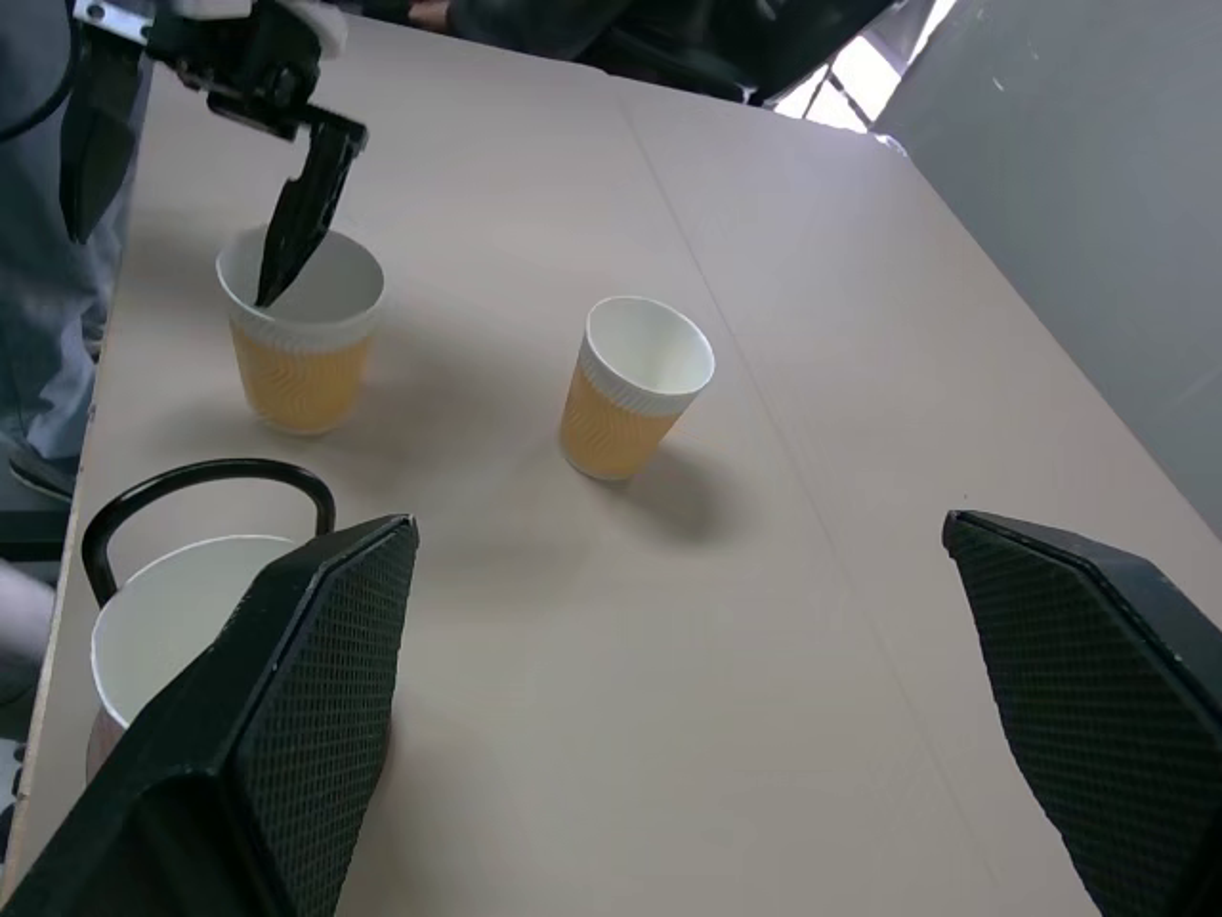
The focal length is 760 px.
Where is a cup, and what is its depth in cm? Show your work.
Position in the image: (646, 362)
Edges: (615, 479), (660, 305)
Span in the image = √((660 − 615)² + (479 − 305)²) = 180 px
Actual span ≈ 9.9 cm
Depth = focal length × actual span / span in the image = 760 × 9.9 / 180 = 41.8 cm
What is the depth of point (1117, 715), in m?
0.069
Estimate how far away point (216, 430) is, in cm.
36.7
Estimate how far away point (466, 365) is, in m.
0.445
